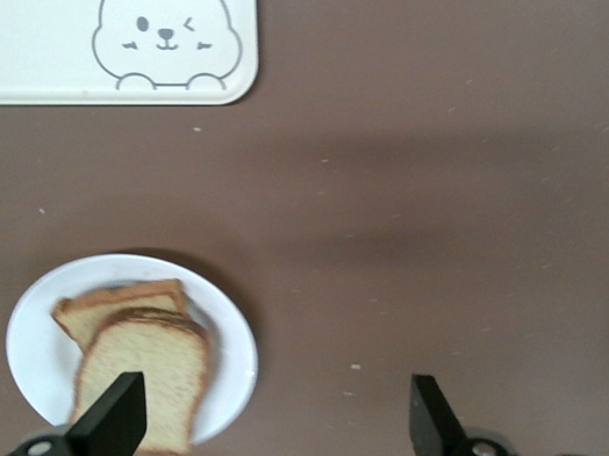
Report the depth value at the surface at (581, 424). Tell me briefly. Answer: The surface at (581, 424) is at a depth of 52.6 cm.
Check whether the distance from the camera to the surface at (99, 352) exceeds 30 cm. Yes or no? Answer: yes
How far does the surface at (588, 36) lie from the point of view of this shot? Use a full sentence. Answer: The distance between the lens and the surface at (588, 36) is 37.1 cm.
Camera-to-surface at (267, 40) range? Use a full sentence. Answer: Measured from the camera, the surface at (267, 40) is 36.1 cm away.
